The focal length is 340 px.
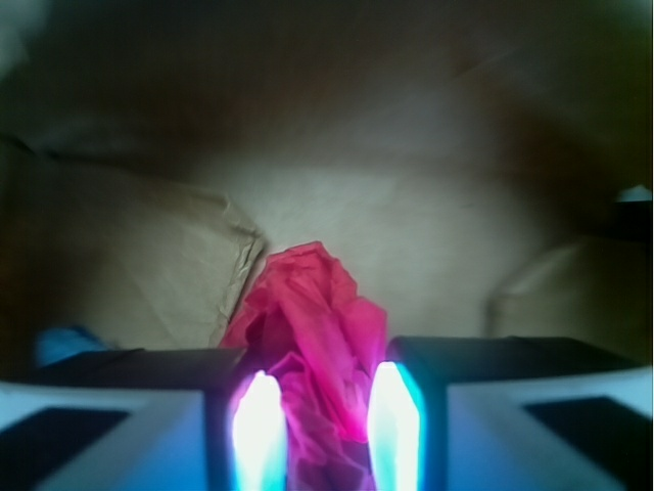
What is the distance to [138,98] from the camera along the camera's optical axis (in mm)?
112

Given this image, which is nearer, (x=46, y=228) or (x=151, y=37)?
(x=151, y=37)

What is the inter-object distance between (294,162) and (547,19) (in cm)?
8.9

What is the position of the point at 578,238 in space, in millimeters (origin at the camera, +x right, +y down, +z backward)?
(107, -5, -128)

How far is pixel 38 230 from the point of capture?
0.13 meters

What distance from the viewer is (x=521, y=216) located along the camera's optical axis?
13.3 centimetres

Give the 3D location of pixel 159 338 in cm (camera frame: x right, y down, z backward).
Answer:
(-5.9, 3.4, -13.0)

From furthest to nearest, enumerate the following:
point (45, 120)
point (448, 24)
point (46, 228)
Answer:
point (46, 228), point (45, 120), point (448, 24)

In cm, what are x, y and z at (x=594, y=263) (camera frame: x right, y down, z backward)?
(11.3, 0.5, -12.6)

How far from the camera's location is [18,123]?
0.10m

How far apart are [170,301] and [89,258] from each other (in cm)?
3.8

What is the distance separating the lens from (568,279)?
4.98 inches

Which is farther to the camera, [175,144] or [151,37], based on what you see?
[175,144]

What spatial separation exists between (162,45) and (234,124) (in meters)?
0.04

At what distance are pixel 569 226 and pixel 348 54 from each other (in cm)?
11.1

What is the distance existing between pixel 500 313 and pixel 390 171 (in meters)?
0.07

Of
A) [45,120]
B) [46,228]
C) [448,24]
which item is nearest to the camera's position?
[448,24]

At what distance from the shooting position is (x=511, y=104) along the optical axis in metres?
0.10

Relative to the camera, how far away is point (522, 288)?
0.13 metres

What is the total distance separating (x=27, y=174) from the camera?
13.2 centimetres

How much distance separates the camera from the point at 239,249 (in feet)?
0.43

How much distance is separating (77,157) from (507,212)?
6.89 inches

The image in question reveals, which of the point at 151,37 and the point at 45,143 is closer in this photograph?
the point at 151,37
